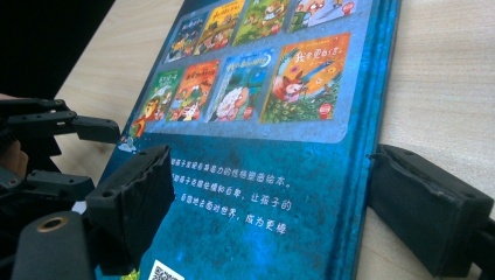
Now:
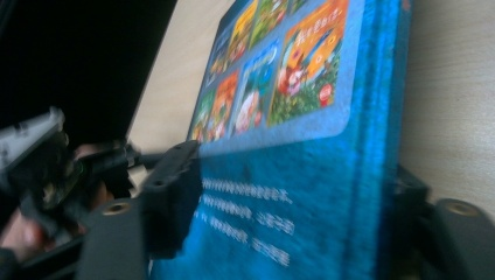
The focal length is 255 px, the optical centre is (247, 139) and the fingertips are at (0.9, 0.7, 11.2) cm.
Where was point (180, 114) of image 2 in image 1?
[127, 80]
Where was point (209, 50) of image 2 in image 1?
[170, 23]
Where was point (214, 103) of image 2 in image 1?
[181, 82]
